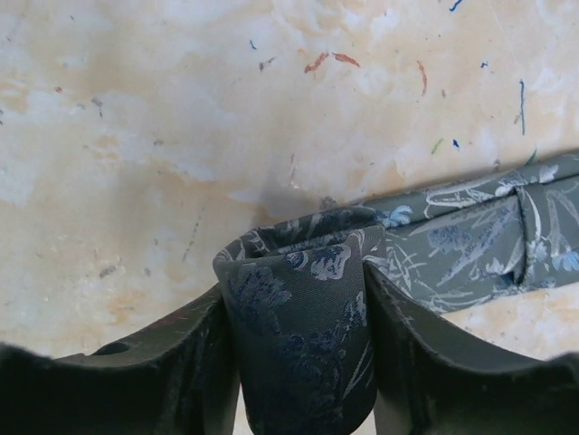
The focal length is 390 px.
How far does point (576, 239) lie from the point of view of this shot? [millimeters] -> ~179mm.
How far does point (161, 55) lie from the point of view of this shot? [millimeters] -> ~134mm.
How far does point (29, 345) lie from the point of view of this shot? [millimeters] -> ~142mm.
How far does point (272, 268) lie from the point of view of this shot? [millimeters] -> ~95mm.
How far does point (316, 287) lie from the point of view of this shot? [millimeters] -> ~96mm.
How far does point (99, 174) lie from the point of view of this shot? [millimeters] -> ~136mm.
